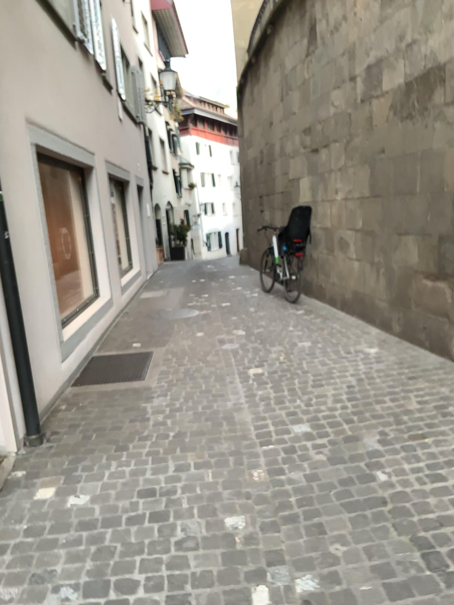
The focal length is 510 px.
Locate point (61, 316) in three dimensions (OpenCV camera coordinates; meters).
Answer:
(-1.51, 0.14, 4.61)

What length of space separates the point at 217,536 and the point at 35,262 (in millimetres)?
2491

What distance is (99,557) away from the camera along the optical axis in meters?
2.20

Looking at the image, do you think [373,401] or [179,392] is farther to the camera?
[179,392]

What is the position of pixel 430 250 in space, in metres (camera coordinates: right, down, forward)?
(1.74, -0.43, 4.39)

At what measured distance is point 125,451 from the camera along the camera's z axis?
10.3ft

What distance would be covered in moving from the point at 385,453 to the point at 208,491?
3.29 ft

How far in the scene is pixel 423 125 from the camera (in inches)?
168

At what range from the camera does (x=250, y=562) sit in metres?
2.14

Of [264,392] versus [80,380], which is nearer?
[264,392]

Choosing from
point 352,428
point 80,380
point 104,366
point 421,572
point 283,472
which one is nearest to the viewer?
point 421,572

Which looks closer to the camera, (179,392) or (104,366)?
(179,392)

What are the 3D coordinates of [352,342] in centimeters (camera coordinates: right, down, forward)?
(119, 40, 488)

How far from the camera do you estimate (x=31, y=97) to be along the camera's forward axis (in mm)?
4258

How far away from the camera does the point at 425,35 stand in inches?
164

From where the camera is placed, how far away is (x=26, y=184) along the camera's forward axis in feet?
12.4

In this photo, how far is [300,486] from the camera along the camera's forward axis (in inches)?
104

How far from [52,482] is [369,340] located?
3.16 metres

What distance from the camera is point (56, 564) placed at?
2178 millimetres

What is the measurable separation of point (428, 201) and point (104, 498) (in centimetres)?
343

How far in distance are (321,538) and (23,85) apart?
3.88m

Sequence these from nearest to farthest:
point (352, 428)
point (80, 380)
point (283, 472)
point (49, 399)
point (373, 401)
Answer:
point (283, 472) → point (352, 428) → point (373, 401) → point (49, 399) → point (80, 380)

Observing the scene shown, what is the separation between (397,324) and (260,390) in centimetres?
170
